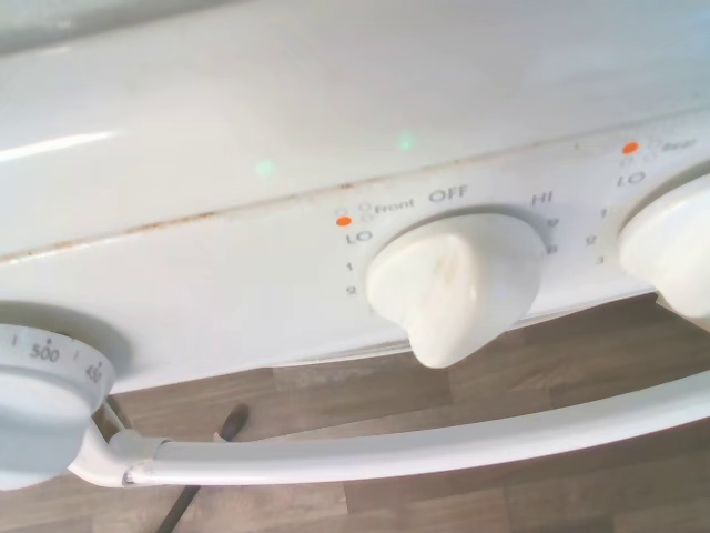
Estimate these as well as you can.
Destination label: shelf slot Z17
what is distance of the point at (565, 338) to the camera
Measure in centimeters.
106.0 cm, roughly.
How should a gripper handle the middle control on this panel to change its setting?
Grip its raised ridge gently from both sides and turn it.
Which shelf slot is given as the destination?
Z17
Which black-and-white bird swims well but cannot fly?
A penguin
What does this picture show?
It shows the front of a white stove with control knobs and a curved handle, seen from above a wood-look floor.
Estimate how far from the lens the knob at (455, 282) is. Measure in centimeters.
Looks like 16.3 cm.
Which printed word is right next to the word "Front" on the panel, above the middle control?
OFF
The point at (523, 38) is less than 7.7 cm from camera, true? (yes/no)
no
